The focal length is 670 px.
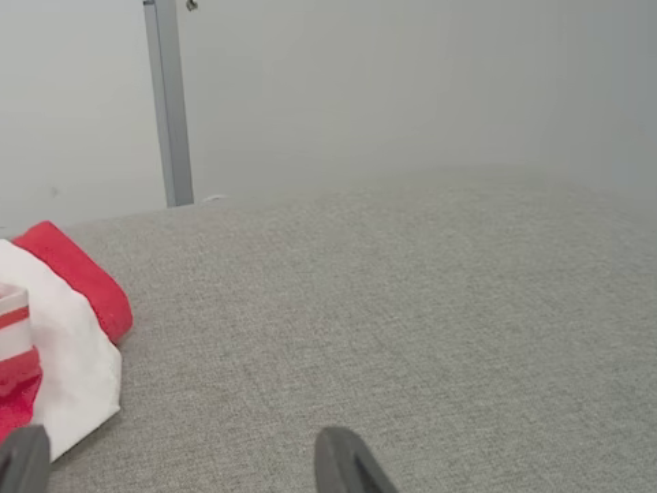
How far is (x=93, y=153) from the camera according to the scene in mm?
569

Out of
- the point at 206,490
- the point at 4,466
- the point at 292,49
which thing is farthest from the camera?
the point at 292,49

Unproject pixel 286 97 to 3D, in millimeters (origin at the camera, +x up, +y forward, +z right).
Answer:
(142, 688, -44)

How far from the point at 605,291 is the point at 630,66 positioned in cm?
56.6

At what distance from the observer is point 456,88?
0.75m

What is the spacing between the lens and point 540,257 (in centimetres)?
35.8

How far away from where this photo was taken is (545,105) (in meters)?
0.80

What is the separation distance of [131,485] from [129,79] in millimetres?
432

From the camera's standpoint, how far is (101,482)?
7.89 inches

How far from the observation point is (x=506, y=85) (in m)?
0.78

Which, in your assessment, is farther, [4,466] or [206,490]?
[206,490]

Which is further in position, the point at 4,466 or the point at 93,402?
the point at 93,402

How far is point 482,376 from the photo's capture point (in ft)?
0.87

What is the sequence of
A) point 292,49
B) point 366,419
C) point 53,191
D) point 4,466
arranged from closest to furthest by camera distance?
1. point 4,466
2. point 366,419
3. point 53,191
4. point 292,49

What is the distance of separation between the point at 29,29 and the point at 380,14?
0.33m

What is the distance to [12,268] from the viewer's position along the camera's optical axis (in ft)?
0.71

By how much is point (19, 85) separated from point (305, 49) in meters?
0.27

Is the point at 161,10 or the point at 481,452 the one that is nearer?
the point at 481,452

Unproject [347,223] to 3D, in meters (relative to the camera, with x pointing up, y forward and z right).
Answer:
(0.012, 0.388, 0.009)

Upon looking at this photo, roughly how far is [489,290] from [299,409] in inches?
4.74

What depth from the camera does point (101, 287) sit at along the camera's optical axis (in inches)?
9.97

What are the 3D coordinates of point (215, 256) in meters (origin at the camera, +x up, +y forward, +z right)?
(-0.005, 0.343, -0.057)

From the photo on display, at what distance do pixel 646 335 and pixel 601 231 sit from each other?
104 millimetres
